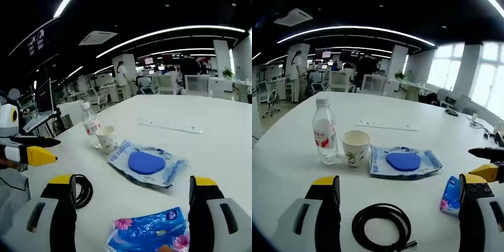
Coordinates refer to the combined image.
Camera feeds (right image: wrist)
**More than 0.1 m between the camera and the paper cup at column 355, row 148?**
yes

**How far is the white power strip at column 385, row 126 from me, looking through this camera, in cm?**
51.1 cm

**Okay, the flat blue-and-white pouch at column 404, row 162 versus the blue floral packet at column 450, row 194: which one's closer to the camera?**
the blue floral packet

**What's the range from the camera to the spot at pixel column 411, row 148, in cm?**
37.1 cm

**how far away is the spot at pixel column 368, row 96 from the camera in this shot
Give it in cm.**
96.7 cm

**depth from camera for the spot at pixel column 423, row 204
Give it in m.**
0.196 m

